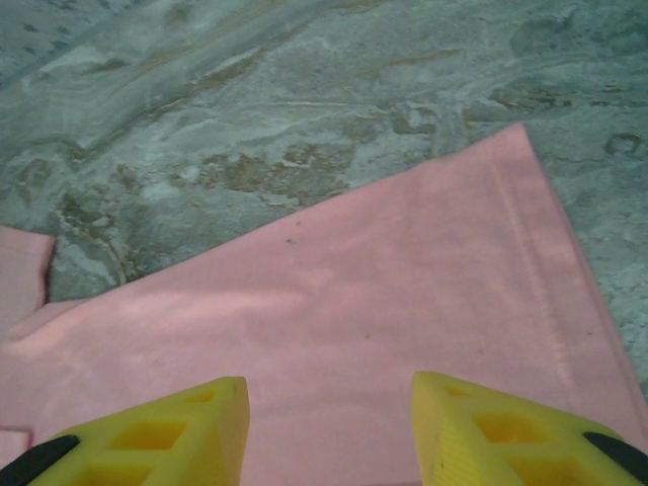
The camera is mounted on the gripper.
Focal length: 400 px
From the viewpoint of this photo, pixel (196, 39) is 329 millimeters away.
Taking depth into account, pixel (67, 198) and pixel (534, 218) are 366 millimeters apart.
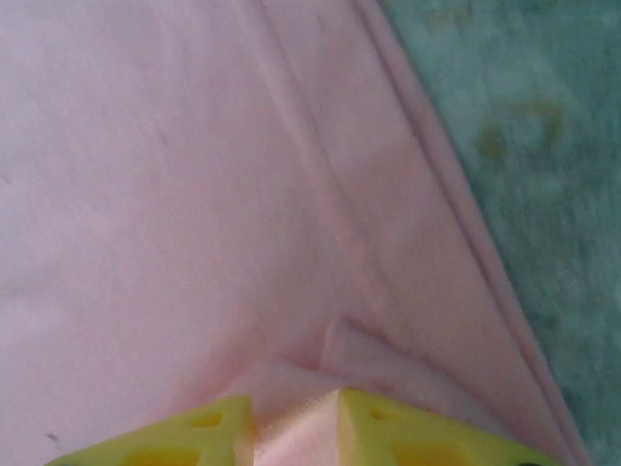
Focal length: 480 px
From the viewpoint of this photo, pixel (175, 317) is 121 millimeters away.
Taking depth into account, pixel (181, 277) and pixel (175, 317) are 11 millimeters apart.
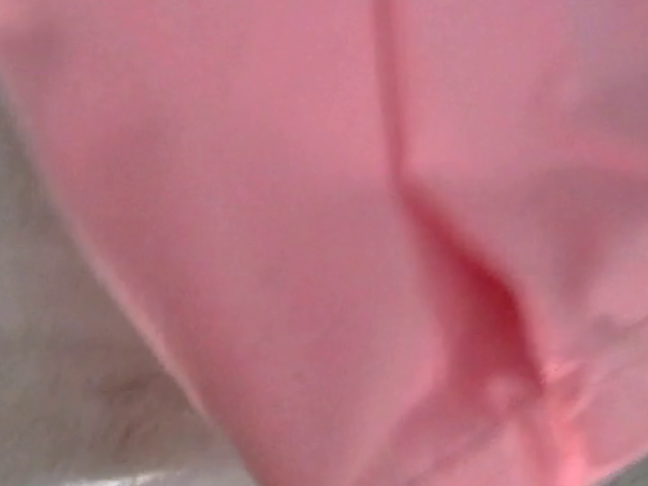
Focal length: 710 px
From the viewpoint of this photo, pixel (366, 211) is 159 millimeters away.
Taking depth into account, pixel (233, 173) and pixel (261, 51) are 26 millimeters apart.
